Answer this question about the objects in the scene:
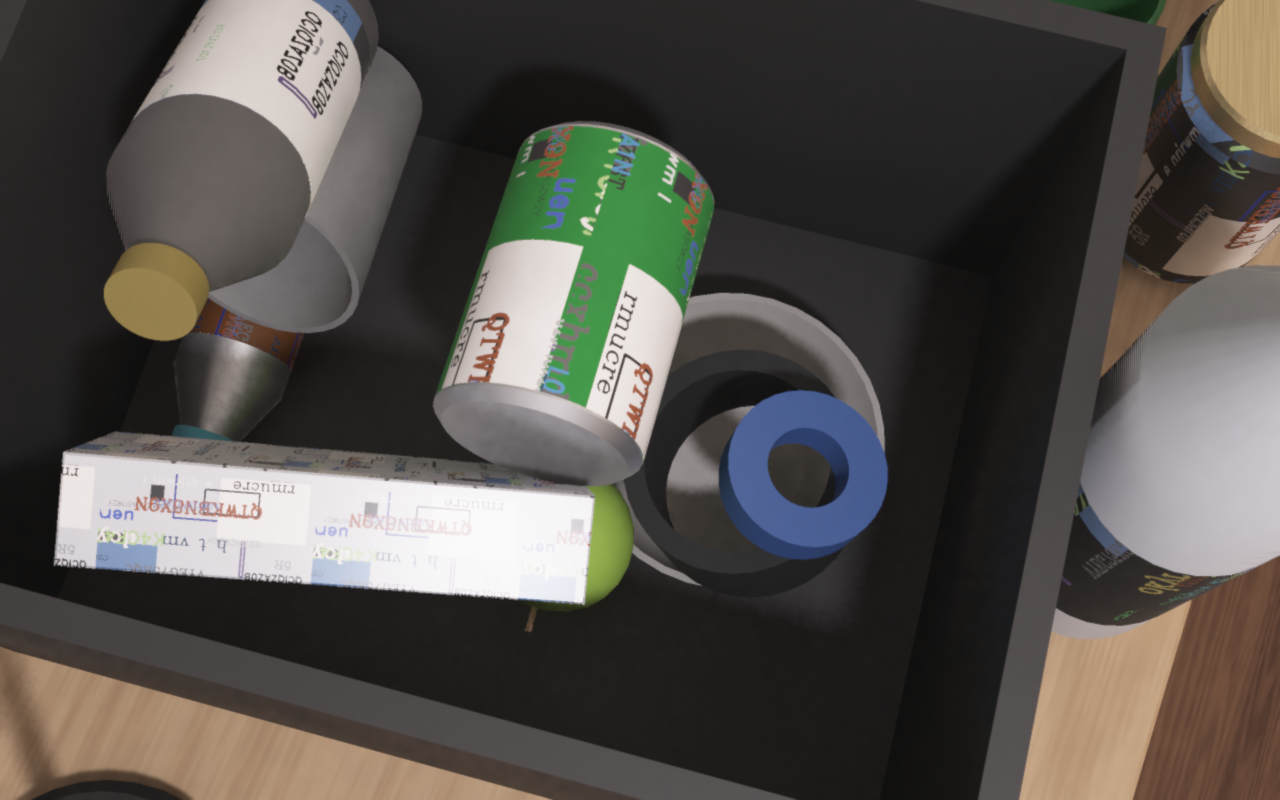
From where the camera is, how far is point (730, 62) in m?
0.633

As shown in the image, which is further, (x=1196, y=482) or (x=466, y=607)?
(x=466, y=607)

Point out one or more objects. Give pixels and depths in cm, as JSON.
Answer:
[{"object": "bottle", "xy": [230, 152], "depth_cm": 52.5}]

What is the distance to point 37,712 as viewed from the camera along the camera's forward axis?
0.703 metres

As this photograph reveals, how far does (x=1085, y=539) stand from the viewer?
0.593 metres

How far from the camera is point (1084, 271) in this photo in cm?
52.9

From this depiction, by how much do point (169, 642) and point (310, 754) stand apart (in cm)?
22.1

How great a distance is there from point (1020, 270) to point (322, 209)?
291 mm

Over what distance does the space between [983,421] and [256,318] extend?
313 mm

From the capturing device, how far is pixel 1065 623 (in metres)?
0.691

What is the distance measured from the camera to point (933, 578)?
2.290 ft

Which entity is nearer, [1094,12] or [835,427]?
[1094,12]

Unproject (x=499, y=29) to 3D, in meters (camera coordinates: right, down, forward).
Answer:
(-0.058, -0.153, 0.657)

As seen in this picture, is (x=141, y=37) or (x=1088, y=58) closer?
(x=1088, y=58)

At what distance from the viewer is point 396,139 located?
68.1cm

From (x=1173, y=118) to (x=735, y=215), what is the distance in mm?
208

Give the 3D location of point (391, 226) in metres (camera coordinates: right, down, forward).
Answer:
(-0.120, -0.084, 0.767)

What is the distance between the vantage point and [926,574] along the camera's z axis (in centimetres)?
71.8
